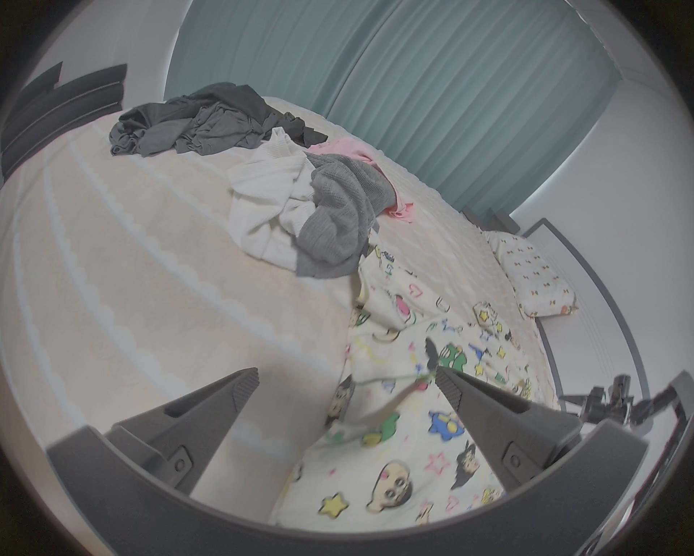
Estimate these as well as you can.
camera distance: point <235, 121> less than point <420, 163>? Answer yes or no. Yes
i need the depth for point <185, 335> ~11.3 centimeters
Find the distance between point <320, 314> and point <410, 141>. ~139.2 centimeters
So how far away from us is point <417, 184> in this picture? ~88.8 centimeters
